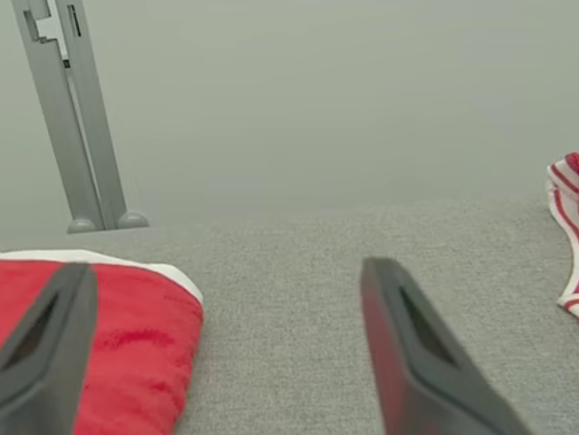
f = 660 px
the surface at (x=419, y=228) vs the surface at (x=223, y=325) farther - The surface at (x=419, y=228)
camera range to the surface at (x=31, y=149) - 31.2 inches
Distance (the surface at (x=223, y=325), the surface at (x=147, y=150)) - 19.1 inches
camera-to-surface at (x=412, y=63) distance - 30.4 inches
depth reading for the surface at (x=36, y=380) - 3.3 inches
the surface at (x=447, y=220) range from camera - 18.6 inches
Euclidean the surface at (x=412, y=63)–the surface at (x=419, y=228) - 14.2 inches
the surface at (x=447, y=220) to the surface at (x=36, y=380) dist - 16.3 inches
